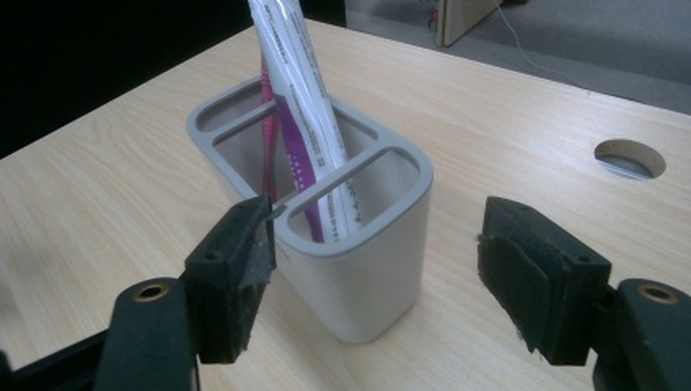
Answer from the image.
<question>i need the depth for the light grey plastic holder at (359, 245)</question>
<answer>Roughly 14.1 cm</answer>
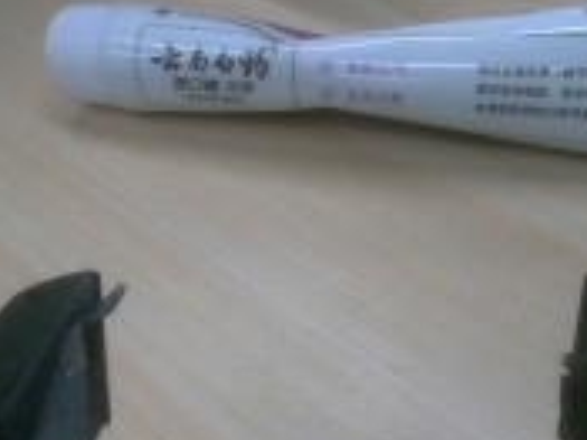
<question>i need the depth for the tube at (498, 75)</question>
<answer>Roughly 16.6 cm</answer>
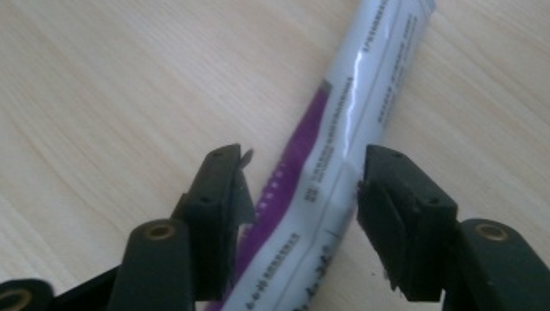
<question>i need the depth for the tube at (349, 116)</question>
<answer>Roughly 12.8 cm</answer>
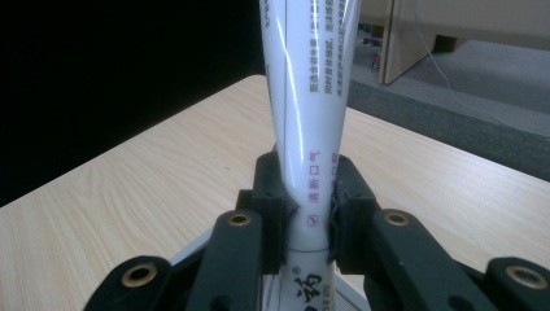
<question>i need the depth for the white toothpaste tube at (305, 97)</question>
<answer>Roughly 8.3 cm</answer>
